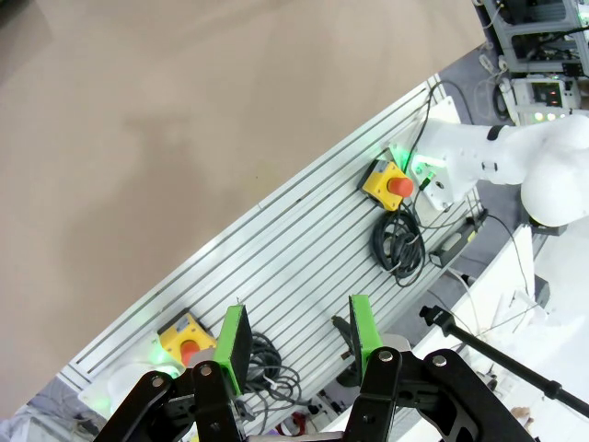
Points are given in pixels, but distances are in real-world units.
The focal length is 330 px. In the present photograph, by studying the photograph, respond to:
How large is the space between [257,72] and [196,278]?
1.190ft

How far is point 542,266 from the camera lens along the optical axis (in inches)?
96.65

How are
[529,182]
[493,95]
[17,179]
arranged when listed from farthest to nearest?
[493,95] → [529,182] → [17,179]

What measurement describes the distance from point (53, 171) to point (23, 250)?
109 mm

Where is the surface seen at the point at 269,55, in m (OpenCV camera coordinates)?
(-0.034, -0.222, 0.398)

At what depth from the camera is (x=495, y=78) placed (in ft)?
6.246

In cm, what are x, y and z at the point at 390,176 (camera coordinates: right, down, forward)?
(18.5, -9.6, 62.6)

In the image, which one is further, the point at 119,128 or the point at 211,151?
the point at 211,151

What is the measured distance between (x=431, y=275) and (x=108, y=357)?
78.1cm

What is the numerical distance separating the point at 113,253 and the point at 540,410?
1405 millimetres

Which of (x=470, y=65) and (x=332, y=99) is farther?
(x=470, y=65)

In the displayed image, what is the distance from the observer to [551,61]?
170.3cm

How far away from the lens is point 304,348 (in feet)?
2.334

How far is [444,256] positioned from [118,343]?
771 mm

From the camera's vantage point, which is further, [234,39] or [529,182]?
[529,182]

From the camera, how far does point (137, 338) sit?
0.546m

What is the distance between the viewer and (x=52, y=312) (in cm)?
34.8

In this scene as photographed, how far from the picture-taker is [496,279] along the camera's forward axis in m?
0.849

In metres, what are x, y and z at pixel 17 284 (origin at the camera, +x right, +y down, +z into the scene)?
(-0.358, 0.075, 0.319)

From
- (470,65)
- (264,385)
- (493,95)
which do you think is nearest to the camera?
(264,385)

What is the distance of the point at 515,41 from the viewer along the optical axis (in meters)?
1.734

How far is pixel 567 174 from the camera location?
37.8cm

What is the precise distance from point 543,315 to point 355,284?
0.742m
